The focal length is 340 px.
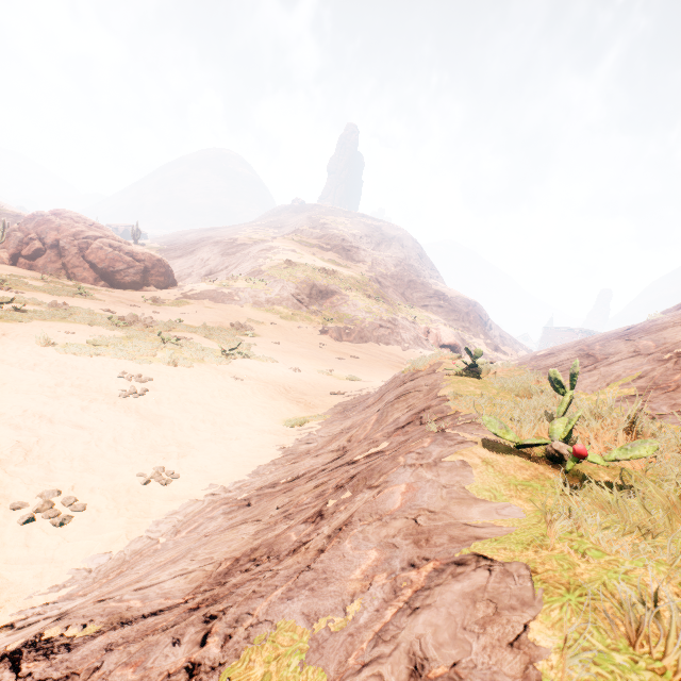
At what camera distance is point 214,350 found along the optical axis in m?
13.7

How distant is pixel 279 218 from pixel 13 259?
56673 mm

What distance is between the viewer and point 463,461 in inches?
66.4

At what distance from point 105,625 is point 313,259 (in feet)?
151

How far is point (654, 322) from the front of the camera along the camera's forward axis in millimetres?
6562

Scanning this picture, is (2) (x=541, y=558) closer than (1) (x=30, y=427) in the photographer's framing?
Yes

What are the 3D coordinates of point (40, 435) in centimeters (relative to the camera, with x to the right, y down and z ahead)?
(-464, 147, 527)

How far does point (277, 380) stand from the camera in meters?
12.0

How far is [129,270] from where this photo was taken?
2544 cm

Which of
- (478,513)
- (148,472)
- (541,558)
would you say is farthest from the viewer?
(148,472)

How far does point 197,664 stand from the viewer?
3.53 feet

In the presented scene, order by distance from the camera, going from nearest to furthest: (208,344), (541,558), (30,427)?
(541,558)
(30,427)
(208,344)

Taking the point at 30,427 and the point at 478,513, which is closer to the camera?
the point at 478,513

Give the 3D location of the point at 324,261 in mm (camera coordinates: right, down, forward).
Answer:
(-2327, -11182, 48031)

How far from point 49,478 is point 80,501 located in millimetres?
782

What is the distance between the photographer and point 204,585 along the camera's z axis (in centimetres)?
172

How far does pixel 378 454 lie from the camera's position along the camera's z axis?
310 cm

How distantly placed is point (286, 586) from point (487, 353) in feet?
167

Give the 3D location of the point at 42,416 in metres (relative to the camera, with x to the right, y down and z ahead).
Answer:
(-5.11, 1.30, 5.82)

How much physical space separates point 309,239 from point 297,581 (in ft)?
196

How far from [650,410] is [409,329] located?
32.1 meters

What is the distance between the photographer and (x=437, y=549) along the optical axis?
44.0 inches

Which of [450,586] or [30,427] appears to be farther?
[30,427]
